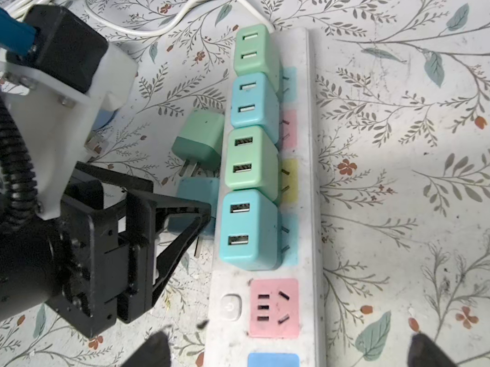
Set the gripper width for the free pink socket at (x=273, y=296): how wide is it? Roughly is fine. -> ~33 millimetres.
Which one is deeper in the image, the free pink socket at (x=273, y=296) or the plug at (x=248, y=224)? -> The free pink socket.
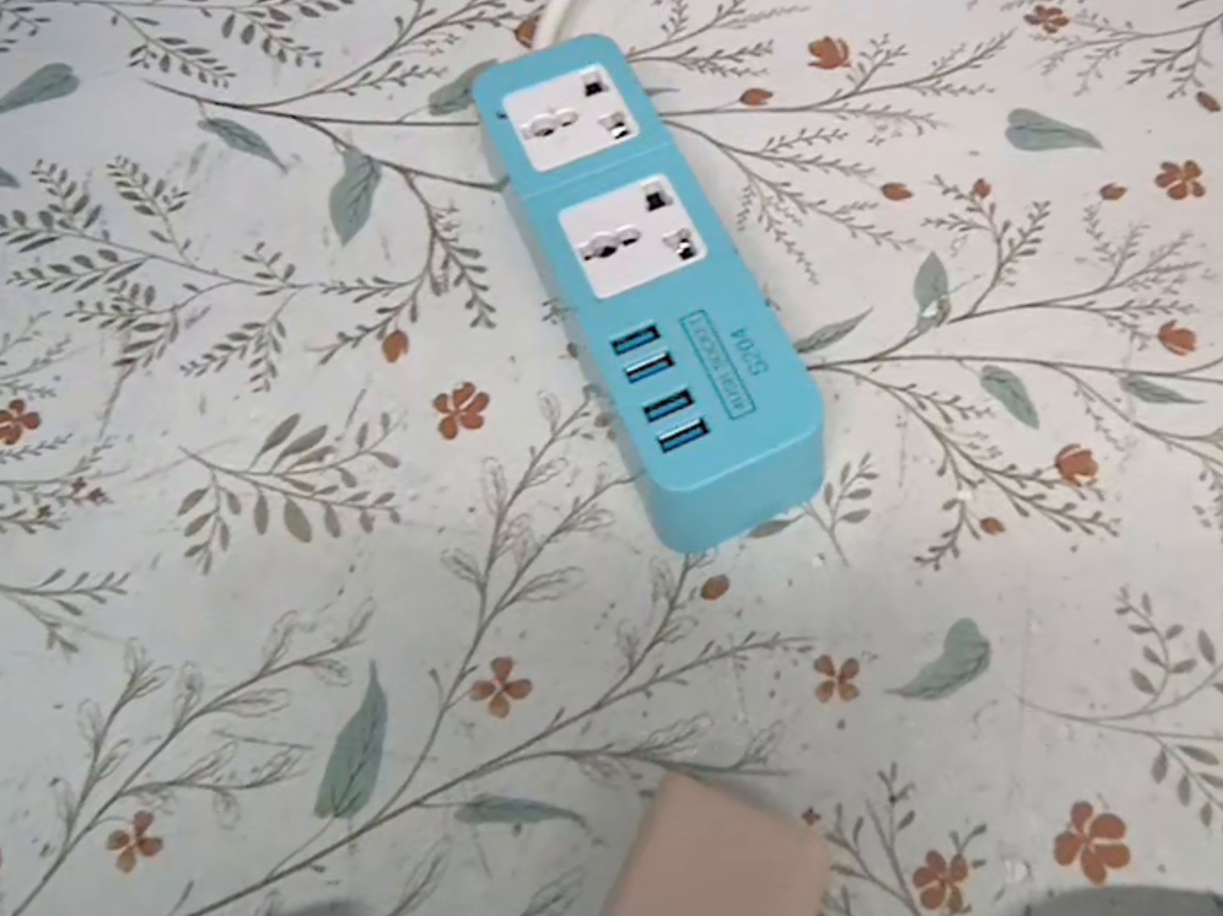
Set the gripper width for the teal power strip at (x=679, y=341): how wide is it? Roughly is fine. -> ~50 millimetres.
